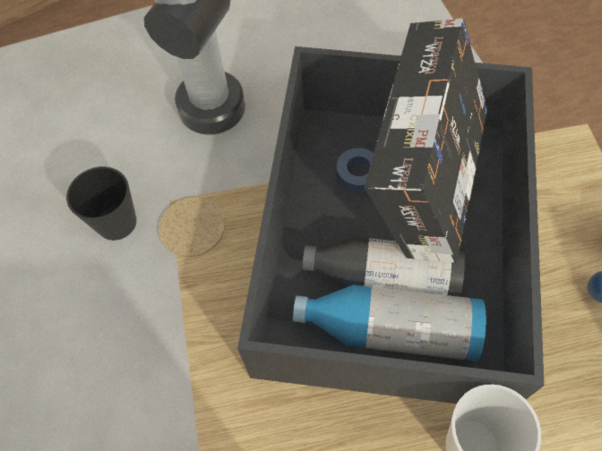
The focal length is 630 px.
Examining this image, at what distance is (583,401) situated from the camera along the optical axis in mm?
708

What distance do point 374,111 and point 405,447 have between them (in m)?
0.452

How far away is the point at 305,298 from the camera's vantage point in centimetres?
72.5

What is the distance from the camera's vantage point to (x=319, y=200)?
83.8 centimetres

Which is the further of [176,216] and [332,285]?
[176,216]

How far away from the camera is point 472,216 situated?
81.9 cm

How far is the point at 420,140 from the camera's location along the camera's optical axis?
605 millimetres

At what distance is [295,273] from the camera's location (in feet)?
2.594

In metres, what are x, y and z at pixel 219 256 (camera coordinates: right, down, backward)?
(-0.103, 0.039, -0.808)

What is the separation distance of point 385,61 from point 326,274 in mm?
281

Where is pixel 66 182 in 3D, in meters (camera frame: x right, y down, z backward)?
(-0.318, -0.058, -0.868)

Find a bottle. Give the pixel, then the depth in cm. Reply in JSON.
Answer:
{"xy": [399, 320], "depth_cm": 68.6}

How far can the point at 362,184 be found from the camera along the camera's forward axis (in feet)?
2.706

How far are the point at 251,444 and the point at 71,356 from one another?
0.787 ft

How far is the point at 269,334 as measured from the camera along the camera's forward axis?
0.755m

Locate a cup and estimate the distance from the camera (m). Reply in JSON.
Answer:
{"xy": [102, 199], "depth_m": 0.827}

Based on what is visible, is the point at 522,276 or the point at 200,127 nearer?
the point at 522,276

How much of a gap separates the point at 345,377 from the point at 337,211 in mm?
239

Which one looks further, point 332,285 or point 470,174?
point 332,285
